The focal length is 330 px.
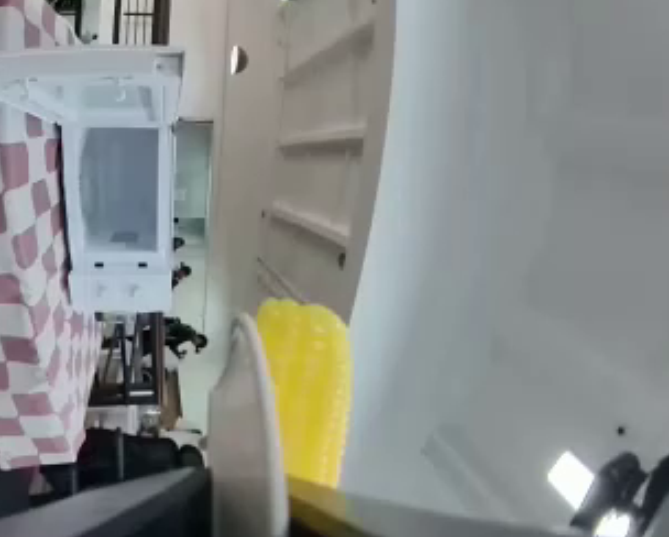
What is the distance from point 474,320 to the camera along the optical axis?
272.0 cm

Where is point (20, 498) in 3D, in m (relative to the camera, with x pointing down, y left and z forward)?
(0.779, 0.972, 0.607)

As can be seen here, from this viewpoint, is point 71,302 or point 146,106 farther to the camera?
point 71,302

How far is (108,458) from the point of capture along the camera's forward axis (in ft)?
3.169

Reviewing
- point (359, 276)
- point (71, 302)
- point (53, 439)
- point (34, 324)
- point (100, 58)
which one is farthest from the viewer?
point (359, 276)

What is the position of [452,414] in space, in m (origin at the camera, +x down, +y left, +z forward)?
(1.297, -1.143, 3.030)

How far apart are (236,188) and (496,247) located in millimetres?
4282

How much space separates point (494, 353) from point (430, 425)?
90.7cm

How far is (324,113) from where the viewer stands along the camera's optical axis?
4.751m

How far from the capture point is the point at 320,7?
4.179m

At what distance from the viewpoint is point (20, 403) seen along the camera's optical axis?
0.442 metres

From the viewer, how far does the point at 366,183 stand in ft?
6.584

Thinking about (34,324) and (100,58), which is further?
(34,324)

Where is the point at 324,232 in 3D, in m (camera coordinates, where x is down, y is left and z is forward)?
(-0.518, 0.130, 4.872)

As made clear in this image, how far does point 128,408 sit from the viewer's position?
169.0cm

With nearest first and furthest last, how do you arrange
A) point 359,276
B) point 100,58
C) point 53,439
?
1. point 100,58
2. point 53,439
3. point 359,276

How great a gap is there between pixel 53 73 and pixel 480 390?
3262 millimetres

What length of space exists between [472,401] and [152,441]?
2.612 meters

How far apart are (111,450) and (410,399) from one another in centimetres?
239.5

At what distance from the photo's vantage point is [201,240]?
580.4cm

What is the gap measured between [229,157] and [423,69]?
13.664 feet

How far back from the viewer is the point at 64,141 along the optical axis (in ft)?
1.695

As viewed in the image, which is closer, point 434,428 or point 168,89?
point 168,89
